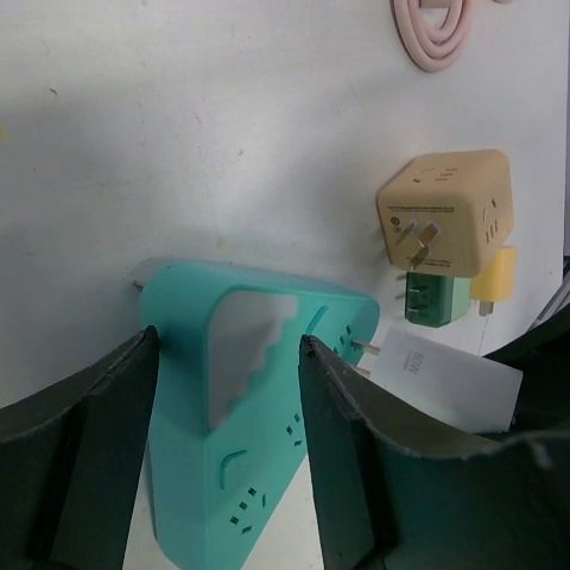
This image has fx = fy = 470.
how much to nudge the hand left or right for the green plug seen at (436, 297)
Estimate: 5.0 inches right.
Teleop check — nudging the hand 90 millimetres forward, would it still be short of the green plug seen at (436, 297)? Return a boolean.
true
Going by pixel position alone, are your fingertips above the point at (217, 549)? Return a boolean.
True.
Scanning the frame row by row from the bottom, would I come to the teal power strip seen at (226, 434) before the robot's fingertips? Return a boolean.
True.
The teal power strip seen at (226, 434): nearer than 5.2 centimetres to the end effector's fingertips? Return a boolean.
true
